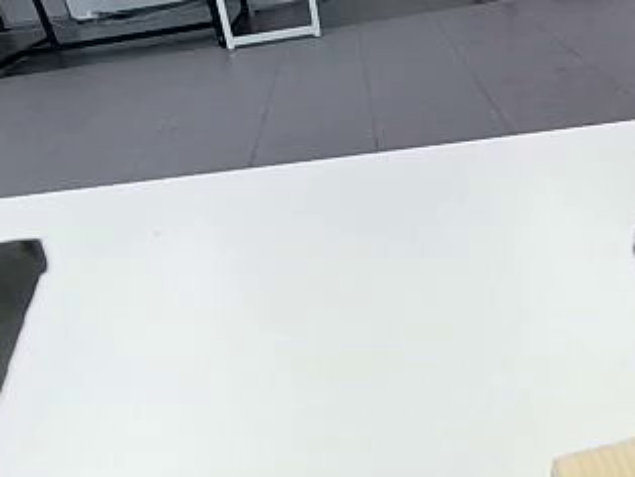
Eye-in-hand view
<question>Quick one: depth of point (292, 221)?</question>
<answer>approx. 17.8 inches</answer>
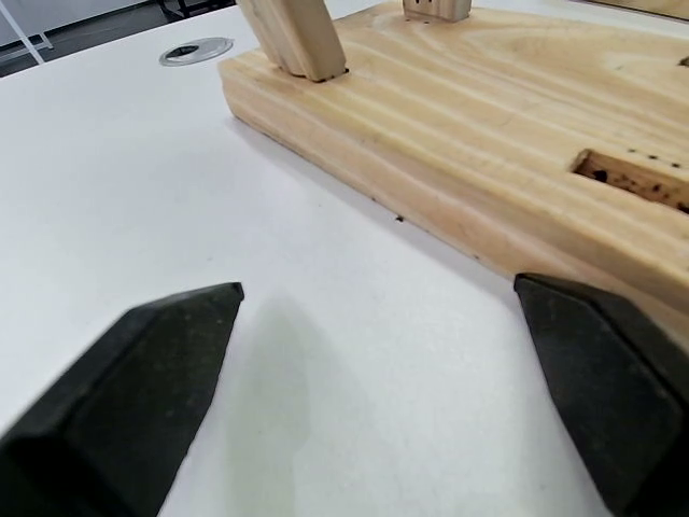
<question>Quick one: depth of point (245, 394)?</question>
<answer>approx. 3.7 inches</answer>
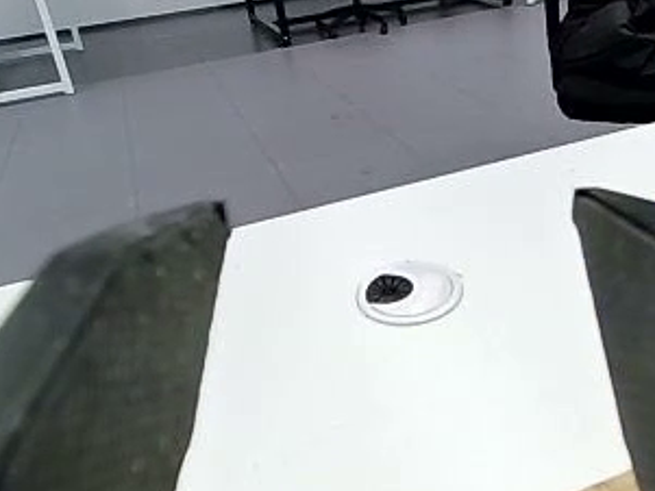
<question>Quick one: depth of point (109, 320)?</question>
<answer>approx. 2.7 inches</answer>
